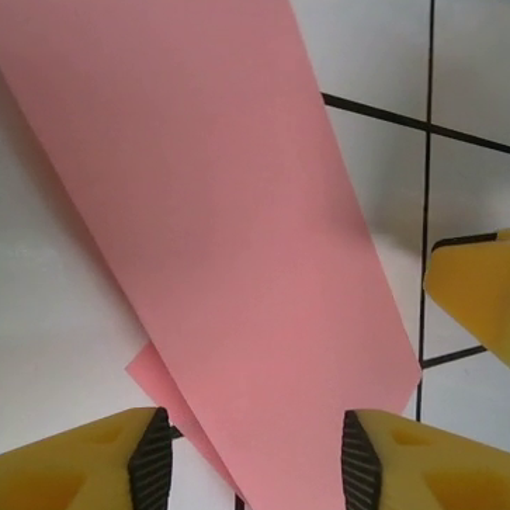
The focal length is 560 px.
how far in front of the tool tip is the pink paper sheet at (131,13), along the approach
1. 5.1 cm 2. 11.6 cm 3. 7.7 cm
3

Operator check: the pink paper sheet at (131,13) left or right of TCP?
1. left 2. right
1

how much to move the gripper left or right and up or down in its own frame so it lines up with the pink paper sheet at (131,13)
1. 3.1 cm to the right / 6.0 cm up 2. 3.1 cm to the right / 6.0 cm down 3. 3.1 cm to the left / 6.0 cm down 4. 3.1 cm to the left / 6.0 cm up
4

